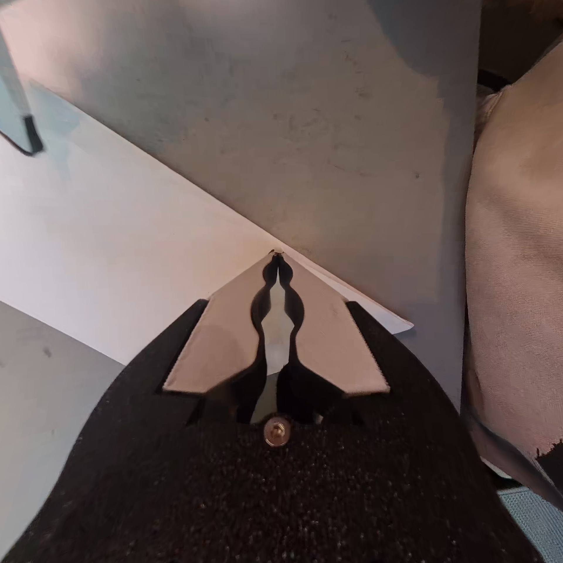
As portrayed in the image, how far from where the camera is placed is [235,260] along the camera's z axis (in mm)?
150

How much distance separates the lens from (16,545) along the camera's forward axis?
0.04 metres

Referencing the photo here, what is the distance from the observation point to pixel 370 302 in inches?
6.45

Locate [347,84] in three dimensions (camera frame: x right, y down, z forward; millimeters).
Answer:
(48, -145, 174)

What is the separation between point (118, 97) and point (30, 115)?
6.5 cm

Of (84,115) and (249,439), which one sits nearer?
(249,439)

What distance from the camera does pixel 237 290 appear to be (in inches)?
4.06

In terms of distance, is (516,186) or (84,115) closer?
(84,115)

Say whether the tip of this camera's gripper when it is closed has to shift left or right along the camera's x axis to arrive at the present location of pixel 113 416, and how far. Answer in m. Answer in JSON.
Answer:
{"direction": "left", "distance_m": 0.041}

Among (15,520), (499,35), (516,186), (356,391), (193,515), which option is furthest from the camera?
(499,35)

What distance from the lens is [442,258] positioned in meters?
0.18

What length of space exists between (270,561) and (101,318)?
0.14 m

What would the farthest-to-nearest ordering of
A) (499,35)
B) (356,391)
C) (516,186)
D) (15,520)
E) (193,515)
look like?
1. (499,35)
2. (516,186)
3. (15,520)
4. (356,391)
5. (193,515)

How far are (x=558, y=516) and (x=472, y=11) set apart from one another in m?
0.50

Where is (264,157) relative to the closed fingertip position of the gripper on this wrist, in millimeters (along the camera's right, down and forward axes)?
(-12, -69, 6)

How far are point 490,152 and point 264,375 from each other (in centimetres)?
23.7

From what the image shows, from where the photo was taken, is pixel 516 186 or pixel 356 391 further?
pixel 516 186

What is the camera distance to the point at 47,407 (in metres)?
0.13

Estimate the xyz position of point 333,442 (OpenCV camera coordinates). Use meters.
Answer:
(0.011, 0.034, 0.050)

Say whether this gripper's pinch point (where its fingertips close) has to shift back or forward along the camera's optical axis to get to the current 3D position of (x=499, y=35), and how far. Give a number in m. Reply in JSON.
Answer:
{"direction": "forward", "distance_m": 0.809}

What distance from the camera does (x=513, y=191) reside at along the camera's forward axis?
16.4 cm

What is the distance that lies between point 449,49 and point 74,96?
27.8 cm

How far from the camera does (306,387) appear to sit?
0.07m

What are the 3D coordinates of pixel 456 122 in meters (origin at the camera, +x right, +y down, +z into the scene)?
(0.141, -0.128, 0.190)

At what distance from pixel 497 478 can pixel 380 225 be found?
31.4cm

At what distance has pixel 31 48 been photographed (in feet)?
0.45

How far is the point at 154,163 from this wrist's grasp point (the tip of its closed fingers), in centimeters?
9.8
